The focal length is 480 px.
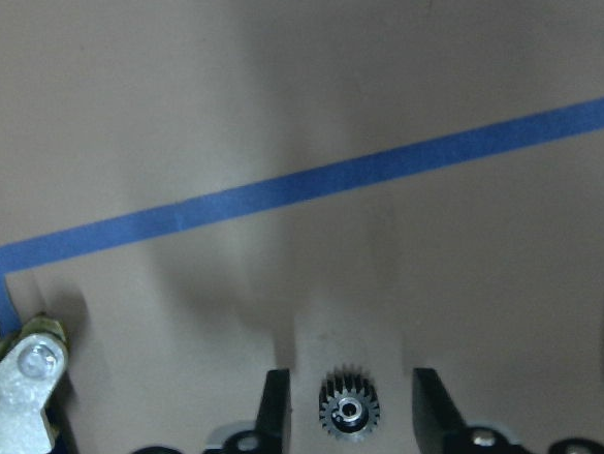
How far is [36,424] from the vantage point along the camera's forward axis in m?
0.16

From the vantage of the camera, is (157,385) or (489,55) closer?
(489,55)

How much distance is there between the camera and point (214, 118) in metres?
0.16

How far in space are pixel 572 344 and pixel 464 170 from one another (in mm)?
77

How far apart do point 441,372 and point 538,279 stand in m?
0.05

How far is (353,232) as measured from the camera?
16.7 centimetres

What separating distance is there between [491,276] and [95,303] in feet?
0.46

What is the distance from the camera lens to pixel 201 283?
171 mm

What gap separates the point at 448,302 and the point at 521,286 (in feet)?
0.09

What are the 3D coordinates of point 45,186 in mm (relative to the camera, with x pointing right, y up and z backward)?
(-88, 14, -166)

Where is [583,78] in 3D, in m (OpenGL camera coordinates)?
(0.094, 0.049, -0.156)

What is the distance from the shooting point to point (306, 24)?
0.15 meters

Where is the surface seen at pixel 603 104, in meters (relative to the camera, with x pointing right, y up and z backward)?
(0.101, 0.041, -0.158)

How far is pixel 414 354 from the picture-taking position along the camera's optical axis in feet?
0.57

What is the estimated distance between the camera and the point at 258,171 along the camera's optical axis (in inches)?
6.44

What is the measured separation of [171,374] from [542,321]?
136mm

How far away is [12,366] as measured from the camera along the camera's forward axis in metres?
0.15

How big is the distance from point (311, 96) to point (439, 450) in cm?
11.2

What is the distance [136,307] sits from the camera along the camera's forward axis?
0.17 meters
